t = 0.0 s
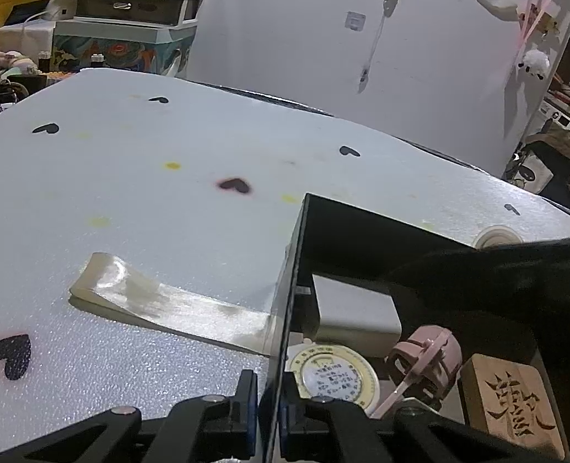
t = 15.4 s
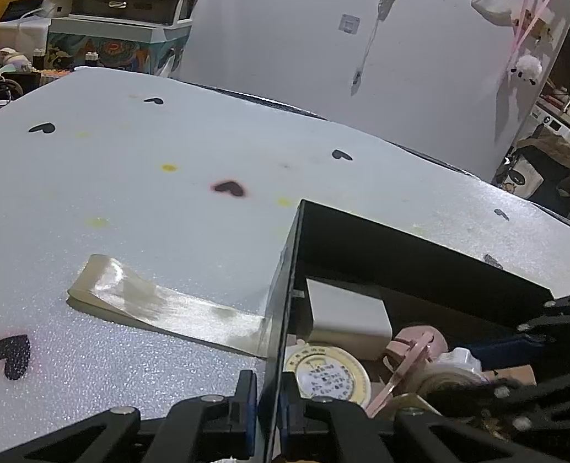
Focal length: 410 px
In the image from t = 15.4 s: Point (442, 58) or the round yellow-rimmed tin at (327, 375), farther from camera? Point (442, 58)
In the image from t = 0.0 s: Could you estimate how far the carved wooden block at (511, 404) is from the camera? 0.205 metres
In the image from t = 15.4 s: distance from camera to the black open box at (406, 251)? 0.253 metres
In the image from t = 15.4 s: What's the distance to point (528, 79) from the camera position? 1.091 metres
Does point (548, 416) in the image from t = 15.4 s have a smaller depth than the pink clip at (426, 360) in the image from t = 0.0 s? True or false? True
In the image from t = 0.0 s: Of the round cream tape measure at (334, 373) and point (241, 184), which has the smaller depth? The round cream tape measure at (334, 373)
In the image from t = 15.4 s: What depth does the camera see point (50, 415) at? 0.156 metres
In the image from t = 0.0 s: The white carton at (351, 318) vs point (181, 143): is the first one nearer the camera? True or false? True
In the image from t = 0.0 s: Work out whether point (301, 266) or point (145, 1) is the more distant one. Point (145, 1)
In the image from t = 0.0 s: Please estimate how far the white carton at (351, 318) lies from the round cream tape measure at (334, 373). 0.034 metres
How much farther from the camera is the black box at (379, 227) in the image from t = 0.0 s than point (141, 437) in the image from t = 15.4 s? 0.161 metres
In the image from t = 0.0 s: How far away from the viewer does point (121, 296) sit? 0.220 metres
